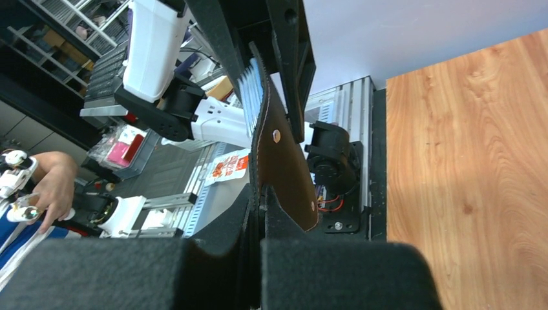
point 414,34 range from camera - 58.6 cm
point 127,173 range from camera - 339.9 cm
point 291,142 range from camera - 16.8 cm
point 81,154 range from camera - 383.3 cm
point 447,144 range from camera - 47.5 cm
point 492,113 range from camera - 46.0 cm
